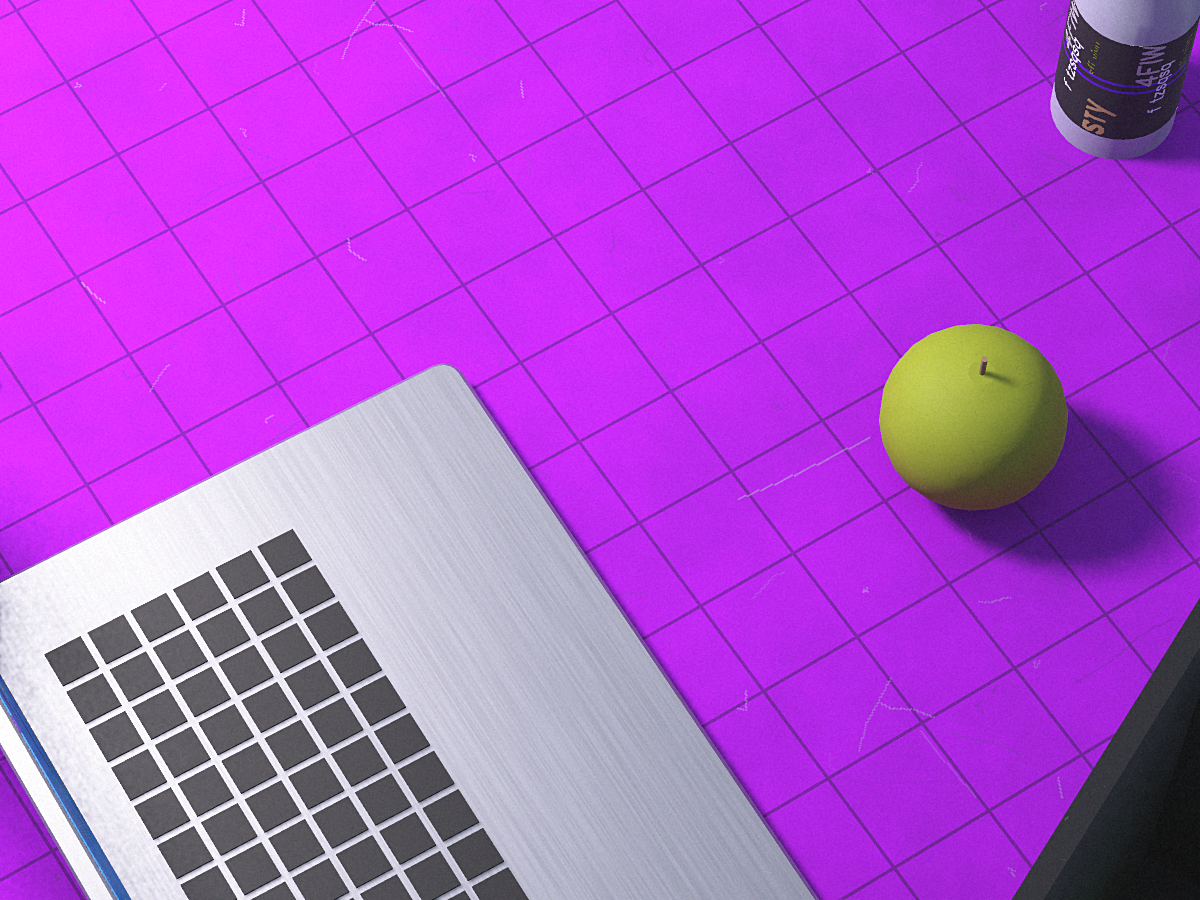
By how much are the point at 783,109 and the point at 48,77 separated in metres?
0.318

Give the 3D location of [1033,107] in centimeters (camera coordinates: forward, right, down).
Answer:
(167.3, 18.7, -14.8)

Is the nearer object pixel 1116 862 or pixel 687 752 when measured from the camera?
pixel 1116 862

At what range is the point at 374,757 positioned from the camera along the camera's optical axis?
1.499 m

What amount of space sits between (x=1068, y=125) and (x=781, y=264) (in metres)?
0.141

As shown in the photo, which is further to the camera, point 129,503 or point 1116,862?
point 129,503

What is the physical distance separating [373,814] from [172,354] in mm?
233

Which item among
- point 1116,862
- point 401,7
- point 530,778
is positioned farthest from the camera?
point 401,7

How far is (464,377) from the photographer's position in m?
1.588

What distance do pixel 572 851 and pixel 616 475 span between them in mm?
174

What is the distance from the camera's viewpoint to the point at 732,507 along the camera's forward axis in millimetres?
1572

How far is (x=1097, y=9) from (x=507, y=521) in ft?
1.049

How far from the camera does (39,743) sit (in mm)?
1468

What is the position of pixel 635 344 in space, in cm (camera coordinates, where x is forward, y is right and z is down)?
(161.0, 1.5, -4.4)

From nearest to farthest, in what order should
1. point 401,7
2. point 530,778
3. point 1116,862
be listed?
point 1116,862 → point 530,778 → point 401,7

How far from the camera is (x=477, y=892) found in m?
1.471

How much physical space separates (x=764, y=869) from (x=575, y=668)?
0.367ft

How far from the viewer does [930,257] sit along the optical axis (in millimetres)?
1634

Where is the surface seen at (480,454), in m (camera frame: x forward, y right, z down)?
(1.569, -0.048, 0.002)

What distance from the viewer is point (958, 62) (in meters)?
1.685

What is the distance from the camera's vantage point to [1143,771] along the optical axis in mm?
1331

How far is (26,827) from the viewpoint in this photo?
149.6 cm
